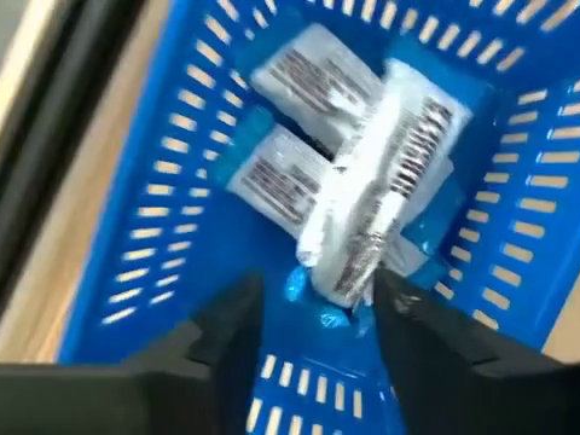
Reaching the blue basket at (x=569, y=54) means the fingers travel 7 cm right, 6 cm up and 2 cm forward.
